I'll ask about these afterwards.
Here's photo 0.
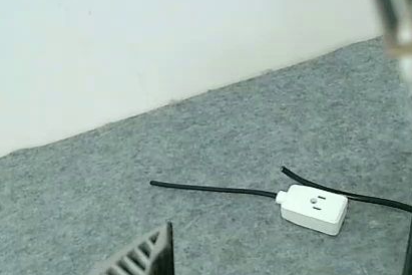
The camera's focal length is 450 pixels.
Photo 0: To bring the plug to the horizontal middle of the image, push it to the left.
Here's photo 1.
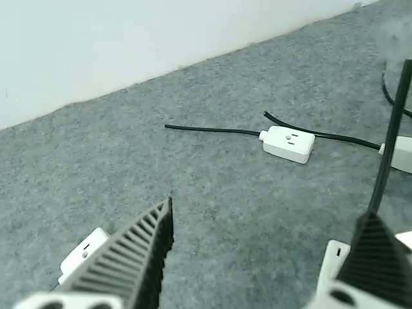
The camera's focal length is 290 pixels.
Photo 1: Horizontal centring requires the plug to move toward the left.
